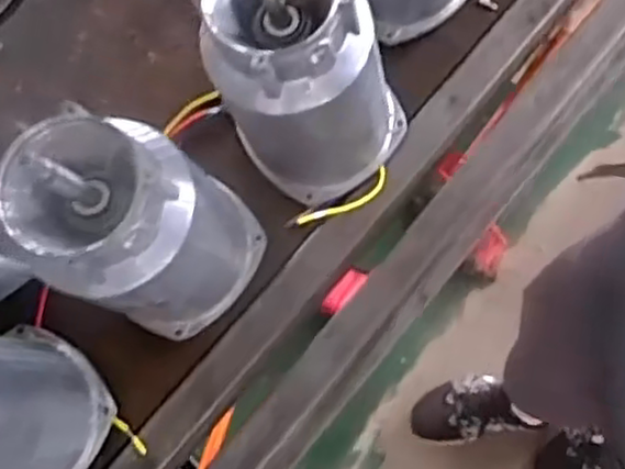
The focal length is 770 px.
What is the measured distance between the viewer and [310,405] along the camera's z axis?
0.64 metres

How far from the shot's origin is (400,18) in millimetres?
675

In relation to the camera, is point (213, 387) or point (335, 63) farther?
point (213, 387)

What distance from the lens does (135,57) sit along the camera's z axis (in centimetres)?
73.6

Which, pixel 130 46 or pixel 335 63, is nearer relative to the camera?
pixel 335 63

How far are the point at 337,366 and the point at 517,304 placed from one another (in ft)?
2.83

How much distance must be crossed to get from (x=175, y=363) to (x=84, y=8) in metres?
0.35

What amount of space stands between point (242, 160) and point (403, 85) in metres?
0.17

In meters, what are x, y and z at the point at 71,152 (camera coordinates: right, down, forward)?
(-0.151, -0.053, 0.506)

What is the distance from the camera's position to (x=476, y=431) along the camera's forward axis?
132.8 cm

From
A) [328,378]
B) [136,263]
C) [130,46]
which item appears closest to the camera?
[136,263]

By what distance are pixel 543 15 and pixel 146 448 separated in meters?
0.51

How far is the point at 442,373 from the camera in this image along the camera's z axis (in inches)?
56.06

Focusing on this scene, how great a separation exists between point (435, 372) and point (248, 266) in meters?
0.85

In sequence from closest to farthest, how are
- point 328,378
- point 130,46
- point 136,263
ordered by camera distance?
point 136,263, point 328,378, point 130,46

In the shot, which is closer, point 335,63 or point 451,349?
point 335,63

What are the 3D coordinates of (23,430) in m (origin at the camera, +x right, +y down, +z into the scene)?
(-0.193, 0.131, 0.547)

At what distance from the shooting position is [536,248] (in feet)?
4.73

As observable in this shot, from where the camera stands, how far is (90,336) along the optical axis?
0.68 meters

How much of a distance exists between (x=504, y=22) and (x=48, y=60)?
16.83 inches

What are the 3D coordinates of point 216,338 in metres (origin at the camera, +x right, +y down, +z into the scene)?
(-0.080, 0.089, 0.670)

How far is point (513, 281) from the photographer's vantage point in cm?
142.7

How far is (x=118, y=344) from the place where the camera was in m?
0.68
